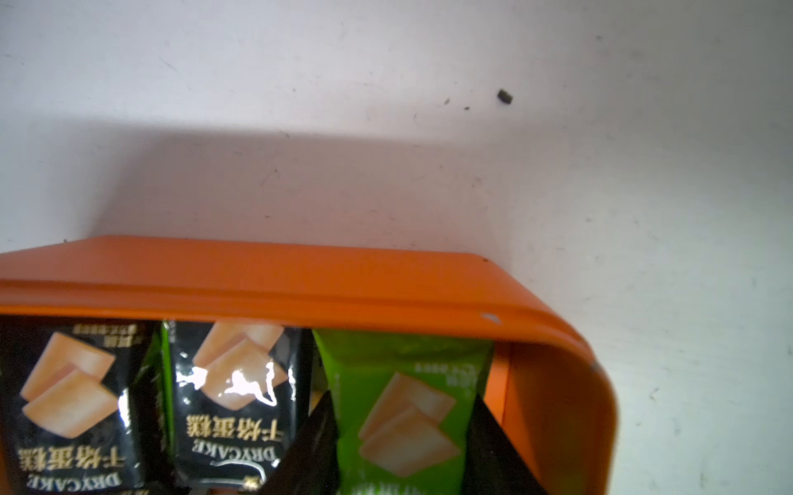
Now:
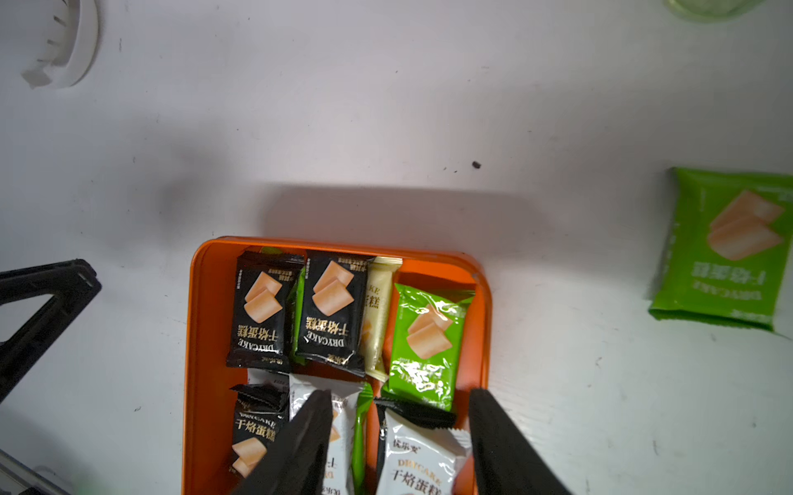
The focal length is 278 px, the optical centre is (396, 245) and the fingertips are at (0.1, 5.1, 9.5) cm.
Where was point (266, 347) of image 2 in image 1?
[100, 481]
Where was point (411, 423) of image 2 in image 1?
out of view
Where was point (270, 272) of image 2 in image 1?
[79, 331]
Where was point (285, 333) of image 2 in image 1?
[143, 441]
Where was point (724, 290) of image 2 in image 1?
out of view
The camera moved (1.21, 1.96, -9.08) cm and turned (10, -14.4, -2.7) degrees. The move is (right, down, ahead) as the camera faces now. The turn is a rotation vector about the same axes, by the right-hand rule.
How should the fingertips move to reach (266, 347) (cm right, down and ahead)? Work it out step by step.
Same point in image 1: (100, 481)
Lens distortion: small
Without the rotation = (100, 481) rotated by (-10, 14.4, 2.7) degrees = (179, 499)
Disparity in y = 499 - 347 = 152 px
Pixels from centre = 499 - 245 = 254 px
Depth = (focal length * move down - pixels from centre * move ahead) / disparity = (278 * 1.96 - 254 * (-9.08)) / 152 = (544.88 - (-2306.32)) / 152 = 2851.2 / 152 = 18.8 cm
Right of the camera ~ -8.8 cm
Down from the camera ~ 6.5 cm
Offset = (right, down, depth) - fingertips = (-8.8, 6.5, 18.8) - (0.1, 5.1, 9.5) = (-8.9, 1.4, 9.3) cm
Would closing now pinch that exact spot? no
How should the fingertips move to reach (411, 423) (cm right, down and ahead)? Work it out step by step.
Same point in image 1: out of view, so can't triangulate
Depth by eye ~ 17.2 cm
Right of the camera ~ 1.0 cm
Down from the camera ~ 10.3 cm
Offset = (right, down, depth) - fingertips = (1.0, 10.3, 17.2) - (0.1, 5.1, 9.5) = (0.9, 5.2, 7.7) cm
Would closing now pinch that exact spot? no
